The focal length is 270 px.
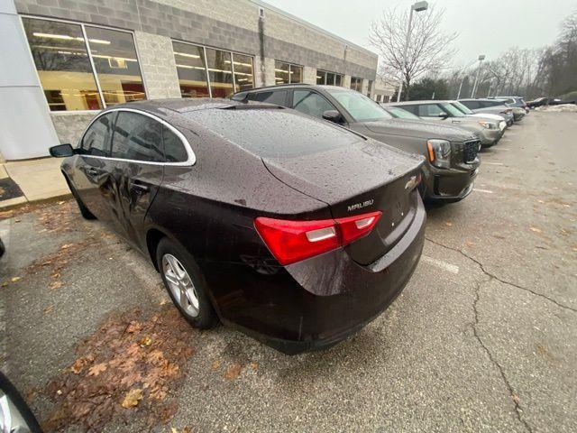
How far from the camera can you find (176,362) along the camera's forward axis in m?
1.88

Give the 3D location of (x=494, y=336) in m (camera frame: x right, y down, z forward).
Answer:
(1.54, 0.89, 2.04)

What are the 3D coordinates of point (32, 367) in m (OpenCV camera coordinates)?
(-1.76, 1.03, 1.87)

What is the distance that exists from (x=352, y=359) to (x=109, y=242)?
3244 mm

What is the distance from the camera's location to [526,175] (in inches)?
251

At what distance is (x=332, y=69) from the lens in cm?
1803

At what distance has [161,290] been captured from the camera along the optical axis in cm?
260

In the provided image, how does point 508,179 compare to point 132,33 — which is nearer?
point 508,179

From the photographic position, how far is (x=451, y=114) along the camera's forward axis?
824 cm

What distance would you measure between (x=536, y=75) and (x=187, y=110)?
9461 centimetres

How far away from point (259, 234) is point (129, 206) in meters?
1.50

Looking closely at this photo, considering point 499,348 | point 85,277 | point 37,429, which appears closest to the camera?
point 37,429

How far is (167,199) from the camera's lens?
179cm

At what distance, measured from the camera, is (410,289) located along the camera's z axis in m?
2.52

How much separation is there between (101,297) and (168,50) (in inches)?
371

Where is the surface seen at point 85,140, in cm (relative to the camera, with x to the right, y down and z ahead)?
(-249, -93, 335)

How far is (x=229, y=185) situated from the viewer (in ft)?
4.99

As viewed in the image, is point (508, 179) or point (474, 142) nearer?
point (474, 142)

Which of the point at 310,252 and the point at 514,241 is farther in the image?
the point at 514,241

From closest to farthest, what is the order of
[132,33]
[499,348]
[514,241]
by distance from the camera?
[499,348] < [514,241] < [132,33]

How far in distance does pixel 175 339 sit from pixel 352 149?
1943 mm

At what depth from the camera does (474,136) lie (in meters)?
3.78

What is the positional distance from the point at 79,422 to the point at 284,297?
1383 millimetres
